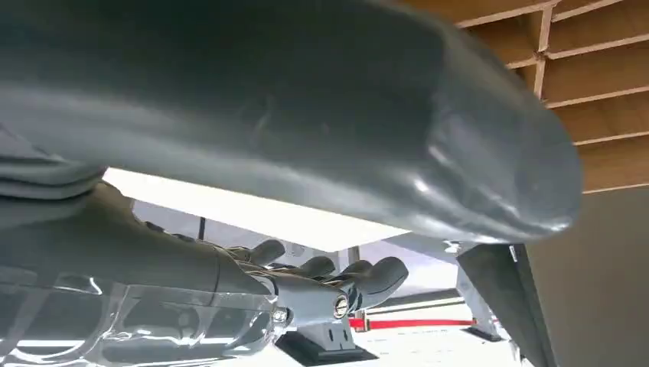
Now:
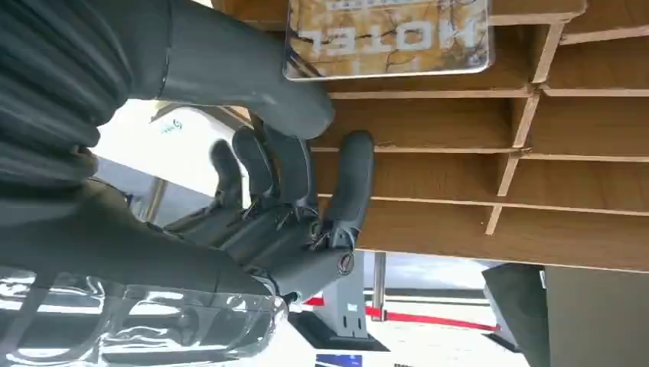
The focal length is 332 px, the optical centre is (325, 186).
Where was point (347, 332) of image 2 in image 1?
[334, 345]
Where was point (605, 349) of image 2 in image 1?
[584, 279]
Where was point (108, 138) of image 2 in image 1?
hidden
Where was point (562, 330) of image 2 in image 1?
[547, 272]
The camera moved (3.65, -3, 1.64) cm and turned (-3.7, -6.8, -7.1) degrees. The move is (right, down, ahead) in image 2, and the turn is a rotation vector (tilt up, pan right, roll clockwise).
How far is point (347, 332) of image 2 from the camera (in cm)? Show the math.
Same point in image 1: (334, 345)
Lens distortion: small
Without the rotation = (334, 345) rotated by (3.7, 6.8, 7.1) degrees = (355, 323)
Parallax in y = 323 − 332 = -9 px, too small to triangulate
Depth by eye ≈ 144.0 cm
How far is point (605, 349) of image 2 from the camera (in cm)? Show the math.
Same point in image 1: (584, 279)
Lens distortion: small
Without the rotation = (584, 279) rotated by (3.7, 6.8, 7.1) degrees = (634, 301)
Parallax in y = 301 − 349 = -48 px
Pixels from centre = 301 − 186 = 115 px
Depth = (focal length × move down − pixels from centre × move ahead) / parallax = (332 × (-3) − 115 × 1.64) / (-48) = (-996 − 188.6) / (-48) = -1184.6 / (-48) = 24.7 cm
